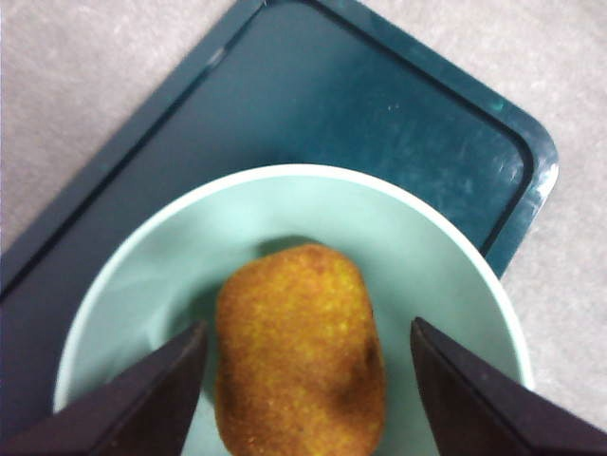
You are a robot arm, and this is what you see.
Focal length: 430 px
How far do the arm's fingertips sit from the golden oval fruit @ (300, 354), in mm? Estimated at 8 millimetres.
